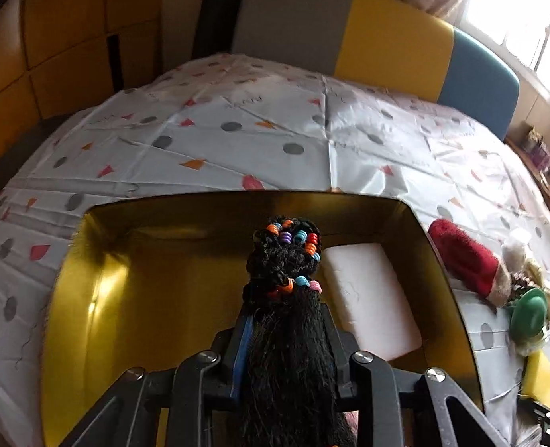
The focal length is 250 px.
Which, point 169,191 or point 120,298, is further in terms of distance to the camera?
point 169,191

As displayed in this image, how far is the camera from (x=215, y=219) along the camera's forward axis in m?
0.19

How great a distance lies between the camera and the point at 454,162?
40.1 cm

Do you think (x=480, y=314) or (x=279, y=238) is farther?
(x=480, y=314)

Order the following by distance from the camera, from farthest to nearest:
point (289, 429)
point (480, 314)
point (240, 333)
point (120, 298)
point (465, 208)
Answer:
point (465, 208) → point (480, 314) → point (120, 298) → point (240, 333) → point (289, 429)

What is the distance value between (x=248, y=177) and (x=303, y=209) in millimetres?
96

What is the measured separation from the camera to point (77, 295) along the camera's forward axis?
0.435 ft

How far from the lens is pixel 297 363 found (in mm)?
78

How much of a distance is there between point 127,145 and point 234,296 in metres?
0.27

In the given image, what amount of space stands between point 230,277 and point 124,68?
1073mm

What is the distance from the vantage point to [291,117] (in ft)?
1.19

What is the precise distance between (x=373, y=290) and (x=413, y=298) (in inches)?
1.75

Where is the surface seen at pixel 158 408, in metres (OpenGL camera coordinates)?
(-0.040, -0.060, -0.057)

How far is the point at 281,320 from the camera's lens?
0.10 meters

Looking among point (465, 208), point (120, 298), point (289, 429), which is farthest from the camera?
point (465, 208)

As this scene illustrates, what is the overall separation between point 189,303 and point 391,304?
0.15 meters

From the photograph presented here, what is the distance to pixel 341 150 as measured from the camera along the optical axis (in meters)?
0.32

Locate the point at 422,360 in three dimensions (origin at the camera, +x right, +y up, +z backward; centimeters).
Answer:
(11.6, -10.6, -14.5)

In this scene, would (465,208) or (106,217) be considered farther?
(465,208)

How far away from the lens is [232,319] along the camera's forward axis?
0.16 meters

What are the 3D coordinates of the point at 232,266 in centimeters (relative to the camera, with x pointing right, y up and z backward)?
(-3.4, -3.4, -19.0)

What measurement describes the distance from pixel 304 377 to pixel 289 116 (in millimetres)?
365

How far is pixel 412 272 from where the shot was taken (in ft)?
0.58
